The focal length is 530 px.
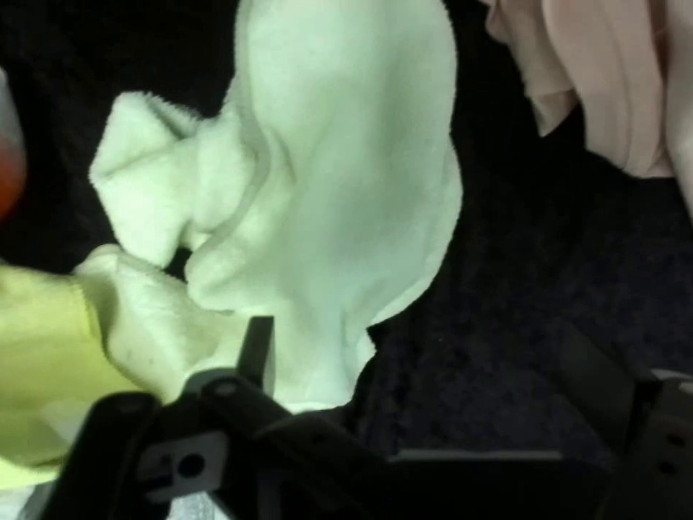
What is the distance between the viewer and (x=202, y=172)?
0.687ft

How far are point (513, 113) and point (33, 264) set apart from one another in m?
0.255

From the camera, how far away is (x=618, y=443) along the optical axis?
5.26 inches

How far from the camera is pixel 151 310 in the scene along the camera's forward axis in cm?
23.2

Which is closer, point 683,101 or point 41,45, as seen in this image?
point 683,101

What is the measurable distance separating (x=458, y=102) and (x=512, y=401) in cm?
15.9

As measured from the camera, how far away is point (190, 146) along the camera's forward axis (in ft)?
0.705

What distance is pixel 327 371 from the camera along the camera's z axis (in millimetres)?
199

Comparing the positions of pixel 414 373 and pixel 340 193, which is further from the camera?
pixel 414 373

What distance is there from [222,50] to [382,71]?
8.3 centimetres

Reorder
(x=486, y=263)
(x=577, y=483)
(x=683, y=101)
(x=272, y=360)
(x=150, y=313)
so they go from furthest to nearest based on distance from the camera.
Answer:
(x=486, y=263), (x=150, y=313), (x=683, y=101), (x=272, y=360), (x=577, y=483)

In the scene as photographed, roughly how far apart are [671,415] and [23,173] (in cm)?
26.6

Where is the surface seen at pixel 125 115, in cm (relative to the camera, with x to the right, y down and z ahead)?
(-9.3, -6.1, 21.9)

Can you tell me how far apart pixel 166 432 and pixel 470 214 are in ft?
0.628

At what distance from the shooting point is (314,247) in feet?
0.643

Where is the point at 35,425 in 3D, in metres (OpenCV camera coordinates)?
(-0.124, 0.066, 0.206)

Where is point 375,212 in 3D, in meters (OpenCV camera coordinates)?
(0.010, -0.018, 0.200)

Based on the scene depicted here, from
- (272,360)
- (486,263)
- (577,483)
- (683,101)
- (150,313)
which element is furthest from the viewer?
(486,263)

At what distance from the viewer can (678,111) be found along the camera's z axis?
0.660 ft

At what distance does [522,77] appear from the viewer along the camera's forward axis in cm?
24.1

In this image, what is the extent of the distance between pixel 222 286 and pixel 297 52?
0.095 m

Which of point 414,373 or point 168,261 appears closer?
point 168,261

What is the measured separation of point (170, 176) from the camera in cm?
21.6
